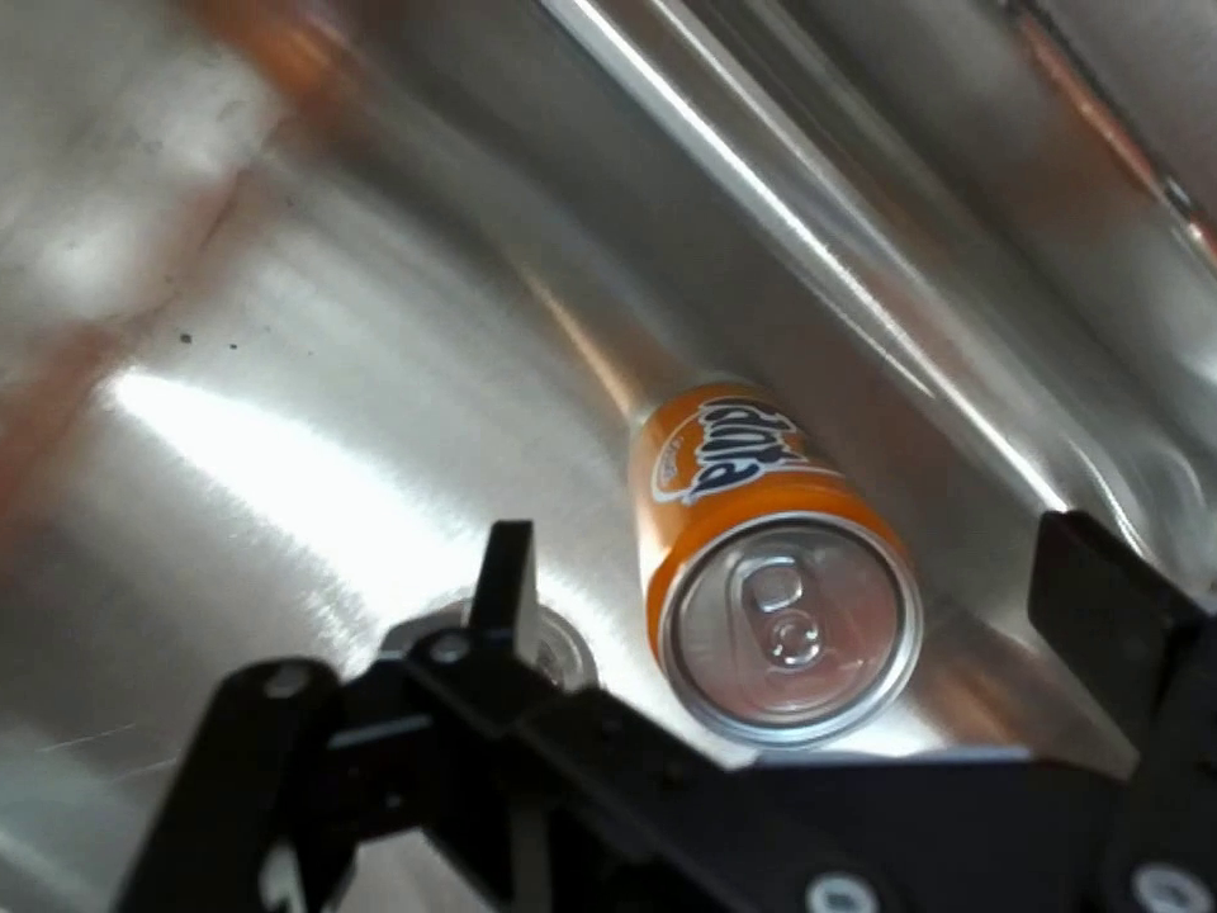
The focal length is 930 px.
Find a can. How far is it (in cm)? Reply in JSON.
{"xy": [785, 610], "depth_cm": 17.9}
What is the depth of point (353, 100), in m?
0.237
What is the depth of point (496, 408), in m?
0.268
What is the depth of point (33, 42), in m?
0.219
